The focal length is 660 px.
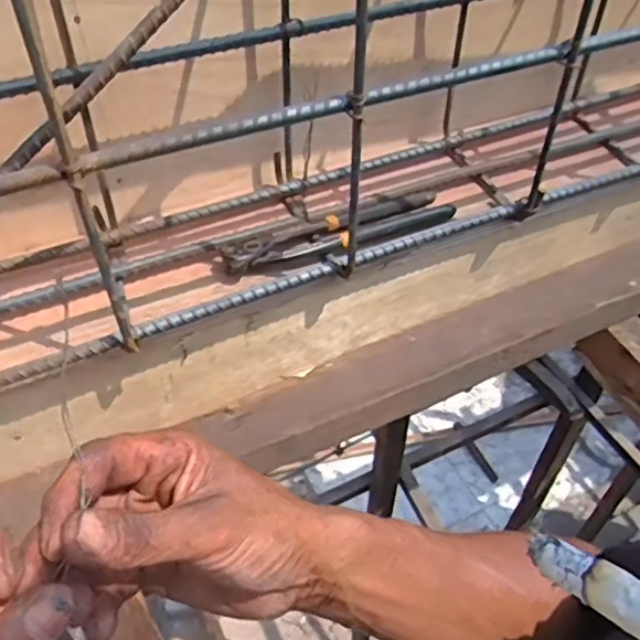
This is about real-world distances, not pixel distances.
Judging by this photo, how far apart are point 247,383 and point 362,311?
13.0 cm

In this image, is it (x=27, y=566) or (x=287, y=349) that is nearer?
(x=27, y=566)

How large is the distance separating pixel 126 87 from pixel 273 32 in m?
0.126

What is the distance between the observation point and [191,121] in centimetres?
57.6

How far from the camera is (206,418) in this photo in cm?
60.7

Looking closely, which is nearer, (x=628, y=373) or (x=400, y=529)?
(x=400, y=529)

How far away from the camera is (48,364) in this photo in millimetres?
476

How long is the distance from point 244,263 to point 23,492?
0.889ft

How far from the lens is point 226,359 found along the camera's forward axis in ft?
1.932

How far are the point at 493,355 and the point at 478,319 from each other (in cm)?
4.8

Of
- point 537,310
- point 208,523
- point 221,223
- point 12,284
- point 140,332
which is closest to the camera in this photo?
point 208,523

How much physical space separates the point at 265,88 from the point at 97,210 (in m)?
0.181

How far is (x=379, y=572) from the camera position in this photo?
1.123ft

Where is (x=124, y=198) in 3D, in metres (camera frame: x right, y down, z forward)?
(-0.175, -0.109, 0.592)

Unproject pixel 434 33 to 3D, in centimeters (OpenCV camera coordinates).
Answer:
(10.6, -26.6, 61.4)

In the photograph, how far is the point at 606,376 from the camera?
80.9 centimetres

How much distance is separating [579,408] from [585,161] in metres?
1.270

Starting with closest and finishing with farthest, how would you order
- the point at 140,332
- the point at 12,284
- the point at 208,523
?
the point at 208,523, the point at 140,332, the point at 12,284

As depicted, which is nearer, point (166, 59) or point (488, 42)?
point (166, 59)

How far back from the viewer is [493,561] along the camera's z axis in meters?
0.388

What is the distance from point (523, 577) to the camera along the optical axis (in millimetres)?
390

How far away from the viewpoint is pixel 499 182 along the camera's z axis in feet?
2.175

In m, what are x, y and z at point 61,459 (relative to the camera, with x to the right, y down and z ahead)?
(-0.224, 0.121, 0.572)
